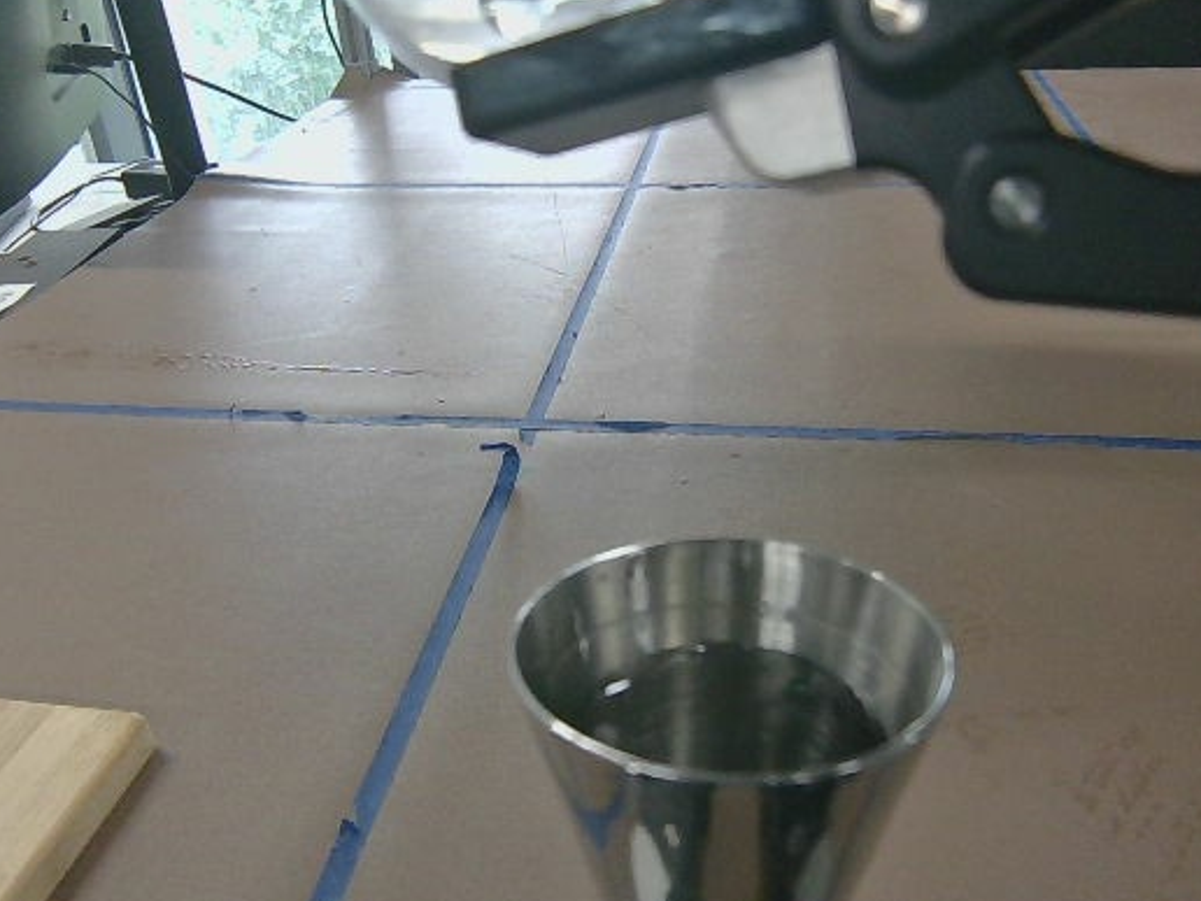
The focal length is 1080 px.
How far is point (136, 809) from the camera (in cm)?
37.4
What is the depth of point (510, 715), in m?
0.404
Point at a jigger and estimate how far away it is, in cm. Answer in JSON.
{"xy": [734, 694], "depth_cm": 17.8}
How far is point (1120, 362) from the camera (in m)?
0.616
